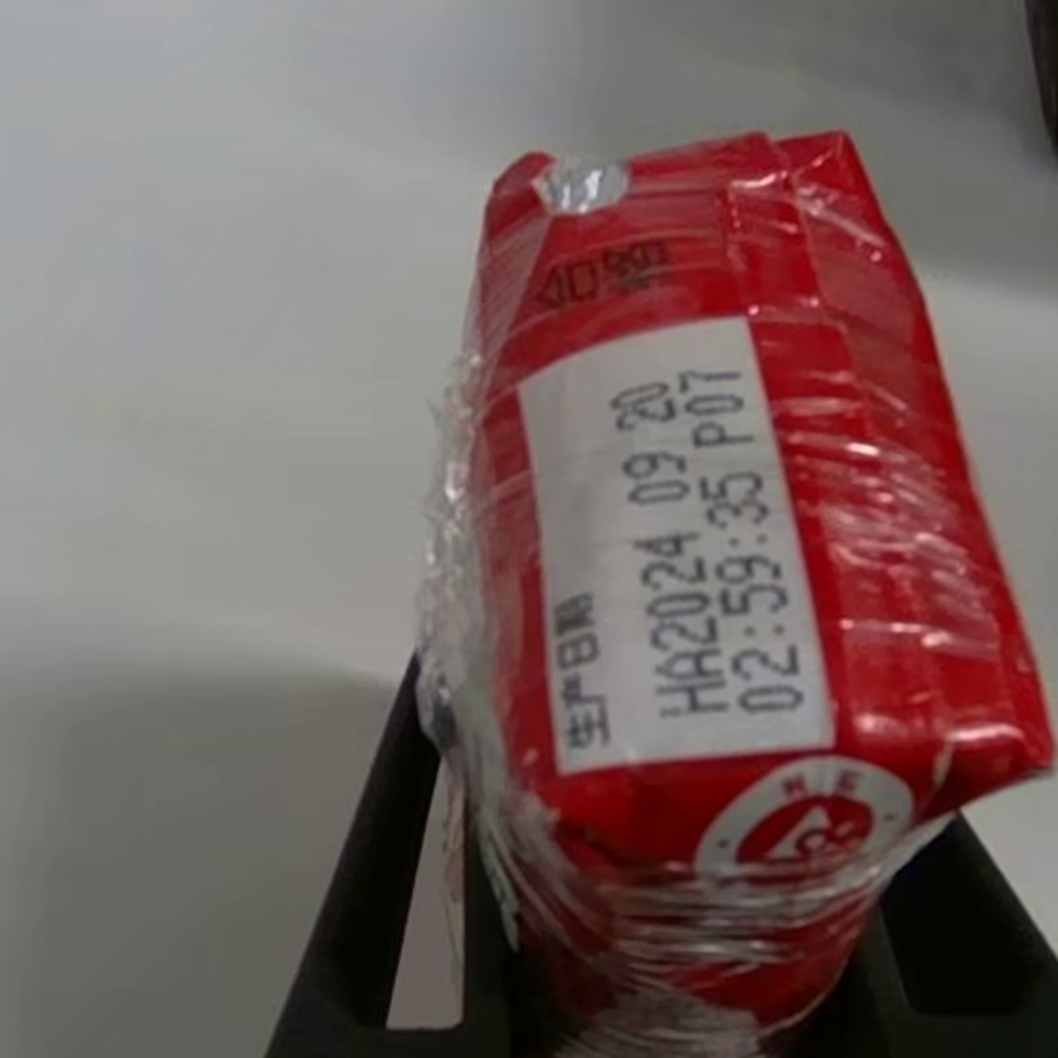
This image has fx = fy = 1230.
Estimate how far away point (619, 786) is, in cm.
7.3
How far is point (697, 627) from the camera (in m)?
0.08
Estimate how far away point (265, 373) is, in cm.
20.5
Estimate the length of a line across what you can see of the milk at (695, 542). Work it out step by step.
Actual size ~ 7.3 cm
Edge pixels: (609, 161), (805, 1030)
Size in pixels = sqrt((805 - 609)**2 + (1030 - 161)**2) = 891 px
